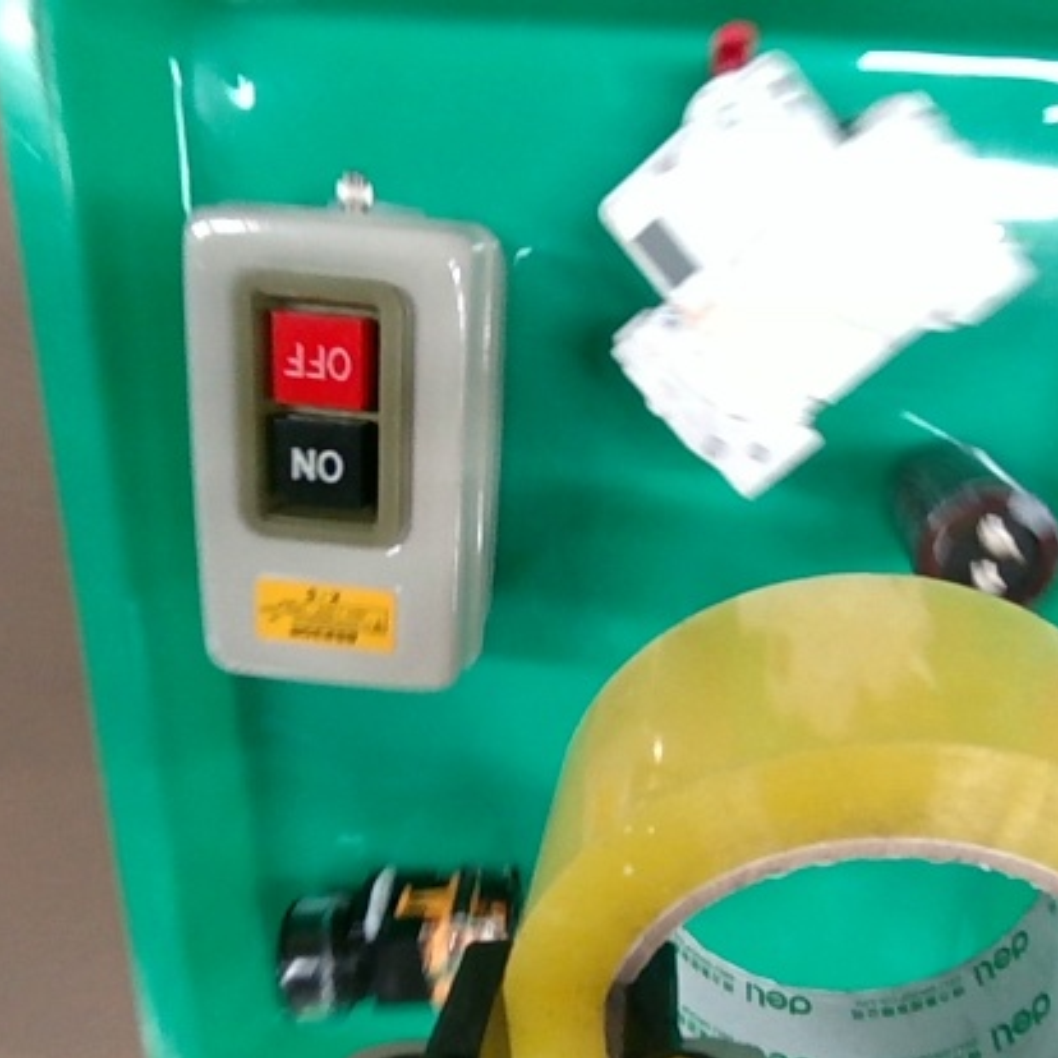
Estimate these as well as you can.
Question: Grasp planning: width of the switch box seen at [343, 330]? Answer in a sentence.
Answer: The real width of the switch box seen at [343, 330] is roughly 6.2 cm.

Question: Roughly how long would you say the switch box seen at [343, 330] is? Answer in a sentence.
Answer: Along its longest axis, the switch box seen at [343, 330] measures 9.7 cm.

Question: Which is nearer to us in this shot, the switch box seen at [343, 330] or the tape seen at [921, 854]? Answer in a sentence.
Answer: The switch box seen at [343, 330] and the tape seen at [921, 854] differ in depth, and the closer of them is the tape.

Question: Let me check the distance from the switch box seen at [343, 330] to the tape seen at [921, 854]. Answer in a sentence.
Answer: The estimated distance from the tape seen at [921, 854] to the switch box seen at [343, 330] is 14.2 cm.

